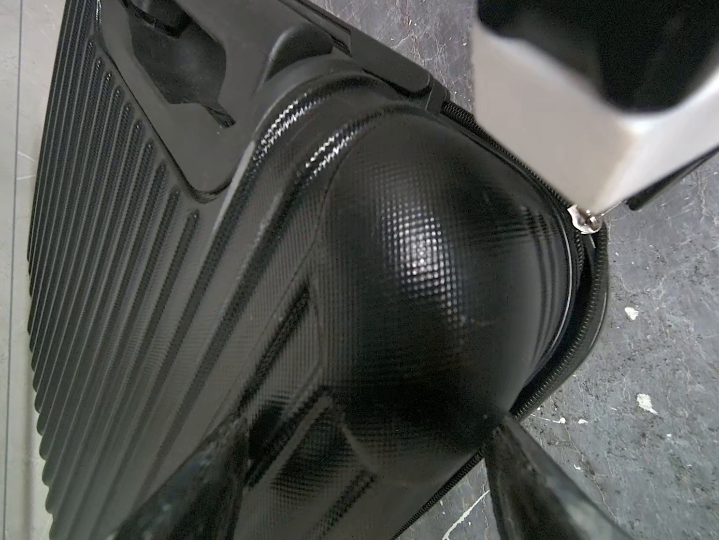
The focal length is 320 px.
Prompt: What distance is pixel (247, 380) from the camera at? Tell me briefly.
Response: Pixel (247, 380) lies at roughly 0.100 m from the camera.

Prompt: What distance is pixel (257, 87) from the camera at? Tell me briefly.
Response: Pixel (257, 87) lies at roughly 0.098 m from the camera.

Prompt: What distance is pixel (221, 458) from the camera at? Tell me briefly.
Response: Pixel (221, 458) lies at roughly 0.081 m from the camera.

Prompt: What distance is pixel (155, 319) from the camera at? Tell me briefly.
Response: Pixel (155, 319) lies at roughly 0.143 m from the camera.

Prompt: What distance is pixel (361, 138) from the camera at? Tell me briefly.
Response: Pixel (361, 138) lies at roughly 0.080 m from the camera.

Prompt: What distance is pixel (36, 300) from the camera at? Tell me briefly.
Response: Pixel (36, 300) lies at roughly 0.290 m from the camera.

